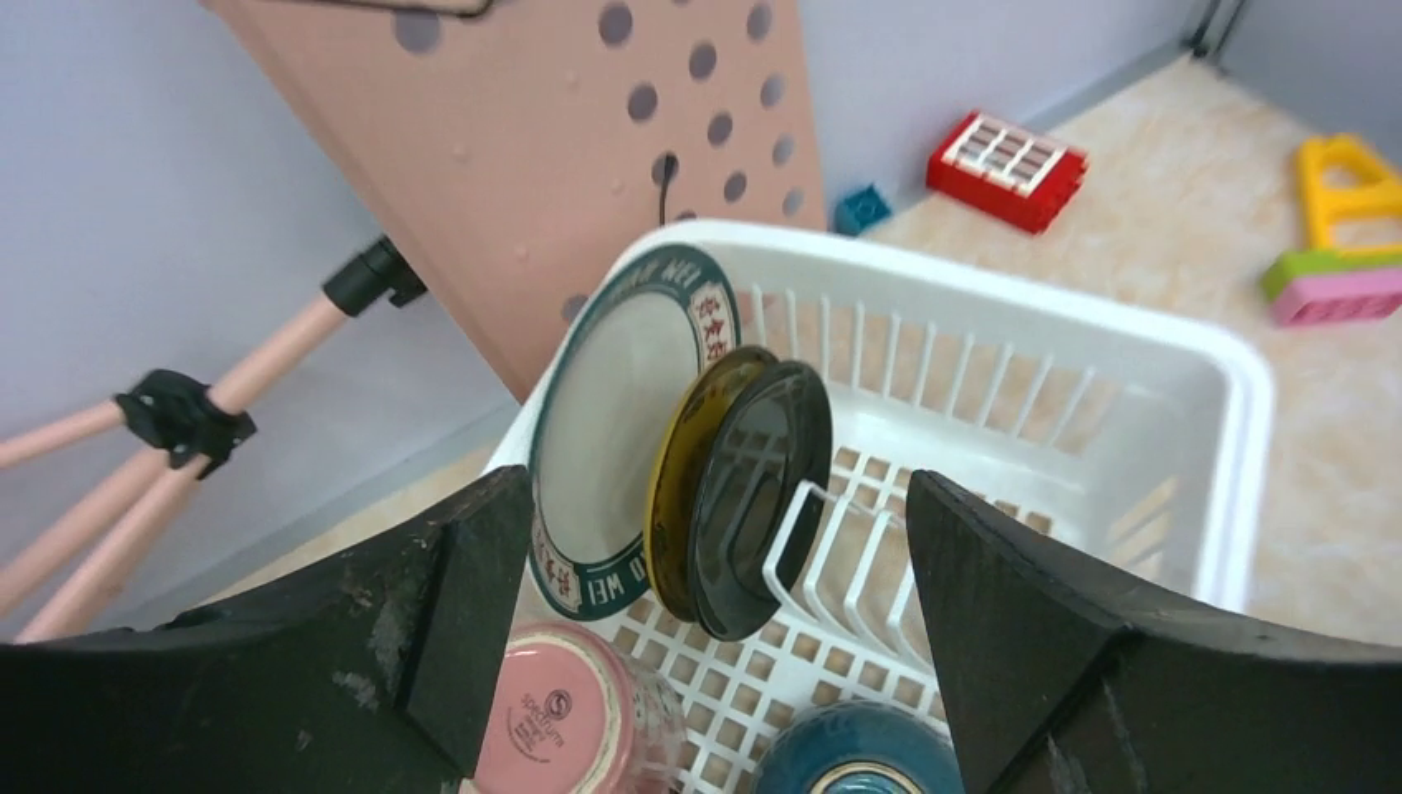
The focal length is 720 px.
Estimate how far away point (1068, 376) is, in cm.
39.0
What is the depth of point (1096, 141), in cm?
57.6
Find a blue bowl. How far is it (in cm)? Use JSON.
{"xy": [853, 748], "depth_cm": 32.6}
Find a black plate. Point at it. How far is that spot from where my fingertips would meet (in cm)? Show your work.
Where the fingertips would meet: at (713, 490), depth: about 14.9 cm
Black plate: at (771, 447), depth: about 37.9 cm
Forward = object depth - fingertip depth = 37.9 - 14.9 = 23.0 cm
Right of the fingertips: about 3.1 cm
Down from the fingertips: about 0.7 cm
Total distance = sqrt(forward^2 + right^2 + down^2) = sqrt(23.0^2 + 3.1^2 + 0.7^2) = 23.2 cm
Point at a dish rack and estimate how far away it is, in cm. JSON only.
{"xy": [1083, 404], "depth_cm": 40.3}
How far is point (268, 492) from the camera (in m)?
0.490
